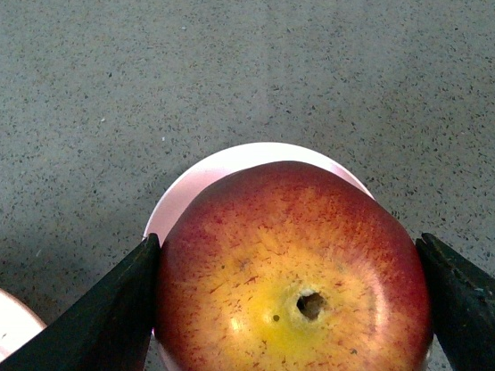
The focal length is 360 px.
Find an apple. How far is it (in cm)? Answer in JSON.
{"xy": [292, 279], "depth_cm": 7.6}
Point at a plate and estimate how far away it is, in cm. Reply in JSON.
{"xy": [2, 324], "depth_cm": 18.0}
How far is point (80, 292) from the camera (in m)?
0.203
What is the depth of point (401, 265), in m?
0.080
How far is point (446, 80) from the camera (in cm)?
26.4
